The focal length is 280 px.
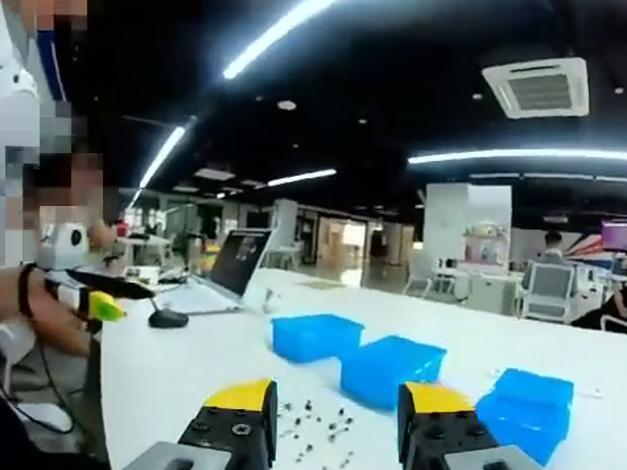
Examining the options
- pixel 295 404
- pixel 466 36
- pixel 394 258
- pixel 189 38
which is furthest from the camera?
pixel 394 258

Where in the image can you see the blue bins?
[394,370]

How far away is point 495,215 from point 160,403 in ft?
14.14

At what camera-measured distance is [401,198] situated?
5.11 meters

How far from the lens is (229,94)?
9.826ft

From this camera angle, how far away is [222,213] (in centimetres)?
533.0

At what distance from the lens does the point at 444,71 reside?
2.03 metres

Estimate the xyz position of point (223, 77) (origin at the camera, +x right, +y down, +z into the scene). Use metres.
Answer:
(-0.953, -1.639, 2.461)

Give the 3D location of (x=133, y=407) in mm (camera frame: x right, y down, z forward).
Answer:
(-229, 205, 242)

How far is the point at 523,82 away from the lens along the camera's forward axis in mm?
1541

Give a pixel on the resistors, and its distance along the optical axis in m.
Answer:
[330, 427], 0.274 m

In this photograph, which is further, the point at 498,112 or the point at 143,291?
the point at 498,112

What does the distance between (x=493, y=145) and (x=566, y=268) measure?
206.5 cm

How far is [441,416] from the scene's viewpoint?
0.225ft

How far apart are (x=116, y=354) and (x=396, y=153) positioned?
438.6 cm

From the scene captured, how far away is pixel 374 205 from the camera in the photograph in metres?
5.15

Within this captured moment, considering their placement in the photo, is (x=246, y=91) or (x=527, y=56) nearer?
(x=527, y=56)

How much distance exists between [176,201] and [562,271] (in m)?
6.17

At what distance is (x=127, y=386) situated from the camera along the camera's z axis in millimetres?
283
